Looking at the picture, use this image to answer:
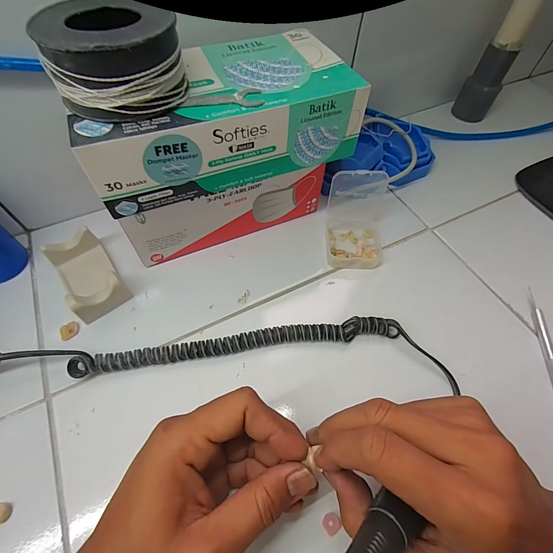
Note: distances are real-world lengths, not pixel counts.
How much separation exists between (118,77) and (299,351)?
0.769 feet

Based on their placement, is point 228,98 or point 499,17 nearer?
point 228,98

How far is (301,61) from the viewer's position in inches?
10.02

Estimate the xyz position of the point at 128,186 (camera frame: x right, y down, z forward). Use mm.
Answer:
(-103, -63, 216)

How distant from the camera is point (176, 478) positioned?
0.162 m

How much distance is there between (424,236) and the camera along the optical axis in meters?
0.348

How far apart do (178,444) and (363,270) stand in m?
0.233

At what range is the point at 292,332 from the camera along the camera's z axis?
0.920ft

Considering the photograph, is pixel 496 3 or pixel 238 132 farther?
pixel 496 3

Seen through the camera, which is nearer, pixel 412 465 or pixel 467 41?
pixel 412 465

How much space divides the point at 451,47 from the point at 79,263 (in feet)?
1.812

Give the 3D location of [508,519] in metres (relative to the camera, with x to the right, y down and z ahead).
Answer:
(0.095, 0.099, 0.126)

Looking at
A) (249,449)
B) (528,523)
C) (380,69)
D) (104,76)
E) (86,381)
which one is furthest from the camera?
(380,69)

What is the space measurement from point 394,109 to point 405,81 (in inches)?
1.54

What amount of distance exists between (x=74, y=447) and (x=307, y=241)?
283 mm

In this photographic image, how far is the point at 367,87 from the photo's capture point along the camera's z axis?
23.2 cm

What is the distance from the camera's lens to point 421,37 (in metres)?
0.439

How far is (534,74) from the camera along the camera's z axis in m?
0.528

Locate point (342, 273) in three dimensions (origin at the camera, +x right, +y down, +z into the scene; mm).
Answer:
(68, -3, 322)

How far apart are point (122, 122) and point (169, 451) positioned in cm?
20.0

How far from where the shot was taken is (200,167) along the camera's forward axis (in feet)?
0.742

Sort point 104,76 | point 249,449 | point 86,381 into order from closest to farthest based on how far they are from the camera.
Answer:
point 104,76 < point 249,449 < point 86,381

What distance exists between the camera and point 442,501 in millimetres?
132
